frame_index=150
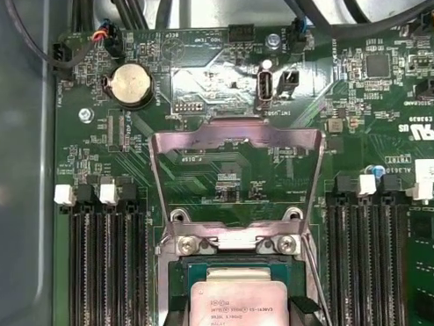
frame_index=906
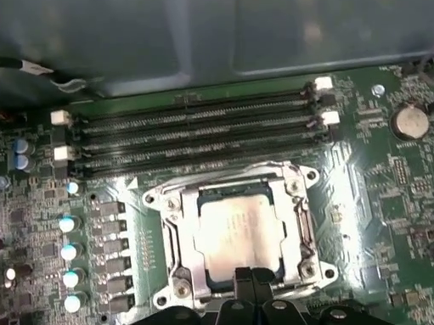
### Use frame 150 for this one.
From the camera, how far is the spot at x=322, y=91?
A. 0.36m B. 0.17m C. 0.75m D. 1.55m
B. 0.17m

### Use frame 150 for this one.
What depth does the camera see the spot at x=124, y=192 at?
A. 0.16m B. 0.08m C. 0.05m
A. 0.16m

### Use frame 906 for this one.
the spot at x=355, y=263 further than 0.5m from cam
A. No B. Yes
A. No

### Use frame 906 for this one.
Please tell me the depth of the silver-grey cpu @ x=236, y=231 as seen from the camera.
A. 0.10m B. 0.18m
B. 0.18m

